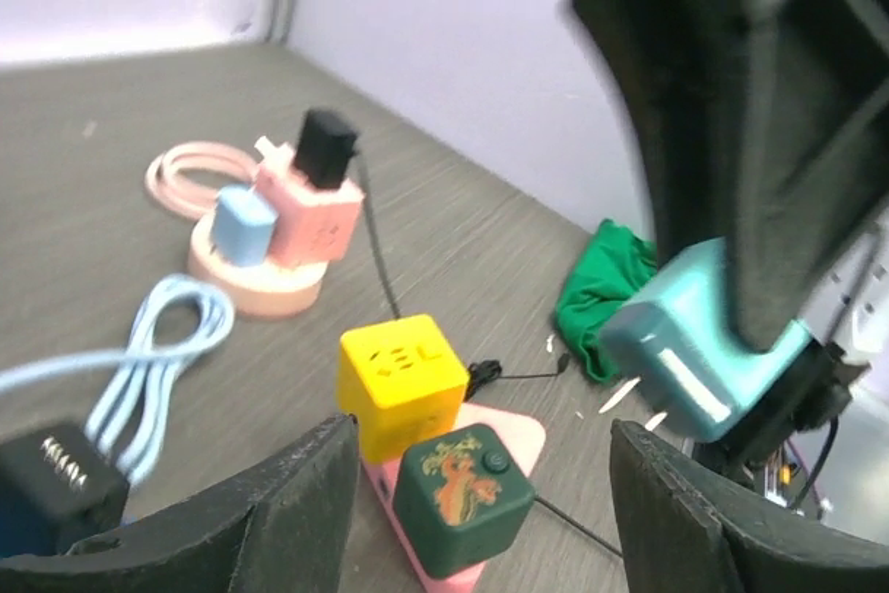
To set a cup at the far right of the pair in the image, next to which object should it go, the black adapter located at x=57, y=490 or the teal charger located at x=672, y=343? the teal charger
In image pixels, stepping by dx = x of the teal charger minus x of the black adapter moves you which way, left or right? right
